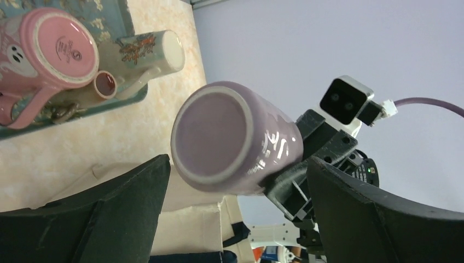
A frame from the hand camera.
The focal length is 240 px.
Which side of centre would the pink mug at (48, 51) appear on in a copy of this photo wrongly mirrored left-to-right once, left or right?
right

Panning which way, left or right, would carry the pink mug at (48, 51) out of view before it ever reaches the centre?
right

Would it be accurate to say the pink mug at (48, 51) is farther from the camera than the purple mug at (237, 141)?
yes

